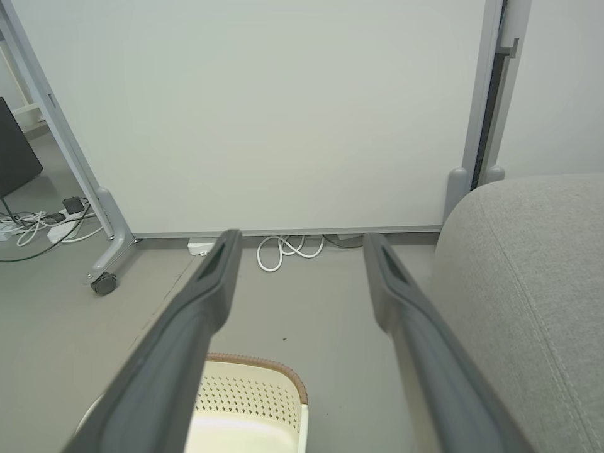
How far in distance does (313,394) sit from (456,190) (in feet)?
1.82

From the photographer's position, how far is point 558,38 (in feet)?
1.74

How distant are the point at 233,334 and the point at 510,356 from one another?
0.57 metres

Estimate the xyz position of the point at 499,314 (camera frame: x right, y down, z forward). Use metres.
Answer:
(0.191, 0.086, 0.293)

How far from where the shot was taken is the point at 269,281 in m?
0.83

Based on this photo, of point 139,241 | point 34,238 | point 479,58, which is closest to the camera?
point 479,58

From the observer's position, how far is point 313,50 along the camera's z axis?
0.61 meters

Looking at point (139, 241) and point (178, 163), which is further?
point (139, 241)

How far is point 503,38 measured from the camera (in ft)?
1.80

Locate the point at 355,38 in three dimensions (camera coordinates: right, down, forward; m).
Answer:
(0.103, -0.363, 0.583)

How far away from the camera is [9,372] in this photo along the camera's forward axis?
682 millimetres

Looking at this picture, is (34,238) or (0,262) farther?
(34,238)

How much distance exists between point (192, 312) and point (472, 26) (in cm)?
69.8

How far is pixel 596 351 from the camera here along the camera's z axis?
0.701 ft

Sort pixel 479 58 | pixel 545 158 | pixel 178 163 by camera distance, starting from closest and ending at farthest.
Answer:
1. pixel 479 58
2. pixel 545 158
3. pixel 178 163

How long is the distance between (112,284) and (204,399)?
520 millimetres

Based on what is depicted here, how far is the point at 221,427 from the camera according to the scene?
0.53 m

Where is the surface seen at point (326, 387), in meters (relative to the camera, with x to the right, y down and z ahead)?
(0.044, 0.300, 0.572)

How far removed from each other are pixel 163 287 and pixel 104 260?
0.19 metres

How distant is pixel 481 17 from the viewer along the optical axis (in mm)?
534

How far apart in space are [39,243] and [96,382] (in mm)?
801

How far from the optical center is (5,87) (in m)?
1.93

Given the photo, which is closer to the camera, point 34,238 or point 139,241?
point 139,241
